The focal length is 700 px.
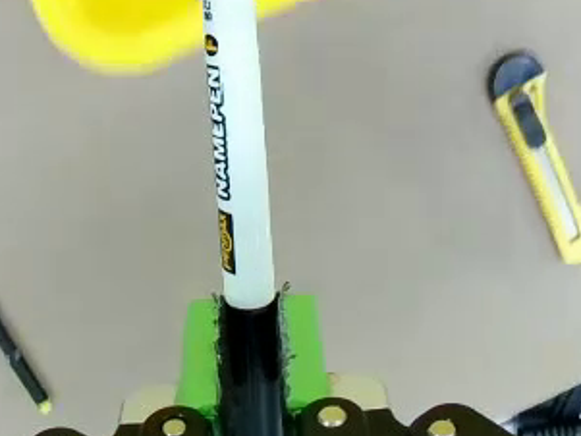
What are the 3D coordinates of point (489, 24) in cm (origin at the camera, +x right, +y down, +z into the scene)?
(12.2, -11.3, 40.0)

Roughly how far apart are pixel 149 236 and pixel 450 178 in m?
0.19

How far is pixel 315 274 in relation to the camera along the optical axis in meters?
0.45

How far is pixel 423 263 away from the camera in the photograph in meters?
0.45

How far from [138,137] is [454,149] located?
0.20 metres

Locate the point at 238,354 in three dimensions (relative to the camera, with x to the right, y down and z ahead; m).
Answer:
(-0.010, 0.028, 0.139)

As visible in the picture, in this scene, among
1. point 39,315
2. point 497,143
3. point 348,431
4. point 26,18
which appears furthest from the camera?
point 39,315

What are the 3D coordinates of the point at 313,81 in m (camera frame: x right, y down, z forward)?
(0.014, -0.080, 0.409)

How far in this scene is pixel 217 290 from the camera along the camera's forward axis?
451 millimetres

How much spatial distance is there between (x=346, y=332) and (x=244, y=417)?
0.33 m

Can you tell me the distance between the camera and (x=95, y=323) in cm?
45.7

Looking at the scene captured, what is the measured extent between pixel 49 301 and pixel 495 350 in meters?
0.31

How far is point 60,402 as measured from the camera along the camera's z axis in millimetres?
479

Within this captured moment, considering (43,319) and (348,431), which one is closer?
(348,431)

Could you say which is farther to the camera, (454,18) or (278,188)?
(278,188)

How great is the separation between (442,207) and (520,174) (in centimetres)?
5.4

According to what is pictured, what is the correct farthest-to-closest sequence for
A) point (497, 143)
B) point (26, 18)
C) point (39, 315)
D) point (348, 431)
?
point (39, 315)
point (497, 143)
point (26, 18)
point (348, 431)

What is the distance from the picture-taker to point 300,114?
415 millimetres

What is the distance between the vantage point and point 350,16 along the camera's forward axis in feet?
1.30

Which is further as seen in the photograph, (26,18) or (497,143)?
(497,143)

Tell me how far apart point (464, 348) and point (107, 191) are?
0.26 meters

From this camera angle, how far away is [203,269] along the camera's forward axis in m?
0.45

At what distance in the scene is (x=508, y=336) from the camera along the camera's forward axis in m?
0.47
